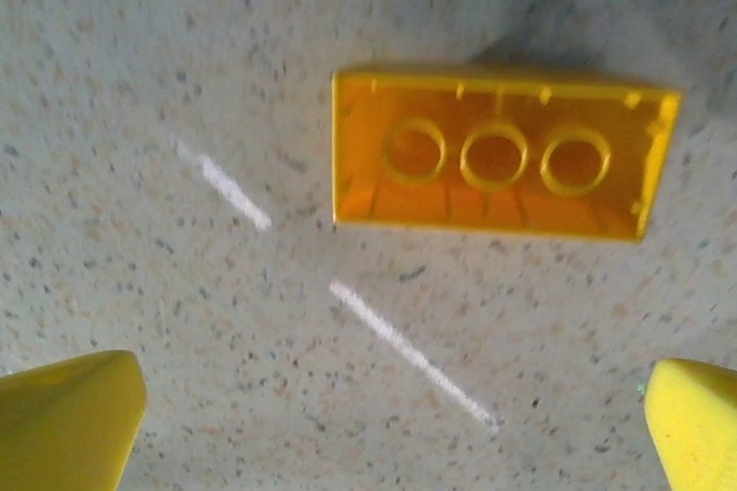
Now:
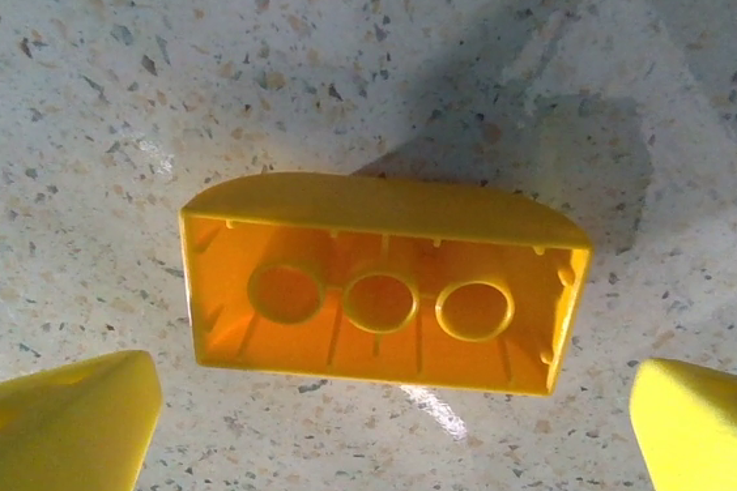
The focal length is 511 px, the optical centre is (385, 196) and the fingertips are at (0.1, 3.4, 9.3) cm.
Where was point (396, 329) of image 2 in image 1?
[507, 183]
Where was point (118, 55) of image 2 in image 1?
out of view
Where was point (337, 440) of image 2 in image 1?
[431, 329]
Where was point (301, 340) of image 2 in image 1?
[421, 202]
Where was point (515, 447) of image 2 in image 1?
[594, 331]
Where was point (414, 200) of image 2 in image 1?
[519, 76]
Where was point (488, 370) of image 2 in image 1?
[584, 224]
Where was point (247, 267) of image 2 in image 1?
[381, 130]
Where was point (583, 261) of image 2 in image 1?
[671, 114]
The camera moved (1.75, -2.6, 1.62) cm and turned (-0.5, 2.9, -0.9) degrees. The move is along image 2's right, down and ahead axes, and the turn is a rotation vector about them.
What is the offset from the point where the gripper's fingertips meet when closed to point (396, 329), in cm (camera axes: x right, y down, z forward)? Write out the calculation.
Same point in image 1: (507, 183)
Lens distortion: small
With the camera's turn undone = (507, 183) rotated by (0.5, -2.9, 0.9) degrees = (480, 180)
Shift in y = 180 - 329 = -149 px
Pixels from centre = 180 - 196 = -16 px
Depth = (focal length * move down - pixels from centre * move ahead) / shift = (511 * (-2.6) - (-16) * 1.62) / (-149) = (-1328.6 - (-25.92)) / (-149) = -1302.68 / (-149) = 8.7 cm
Right of the camera = (x - centre x) * depth / focal length = (396 - 385) * 8.7 / 511 = 0.2 cm
Down from the camera = (y - centre y) * depth / focal length = (329 - 196) * 8.7 / 511 = 2.3 cm
From the fingertips = (right, down, depth) - fingertips = (0.2, 2.3, 8.7) - (0.1, 3.4, 9.3) = (0.1, -1.1, -0.6) cm
Between the fingers? maybe
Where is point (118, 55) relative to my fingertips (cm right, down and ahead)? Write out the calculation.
Same point in image 1: out of view, so can't triangulate
Depth ≈ 9.2 cm
Right of the camera = (x - centre x) * depth / focal length = (118 - 385) * 9.2 / 511 = -4.8 cm
Down from the camera = (y - centre y) * depth / focal length = (55 - 196) * 9.2 / 511 = -2.5 cm
From the fingertips = (right, down, depth) - fingertips = (-4.8, -2.5, 9.2) - (0.1, 3.4, 9.3) = (-4.9, -5.9, -0.1) cm
Between the fingers? no
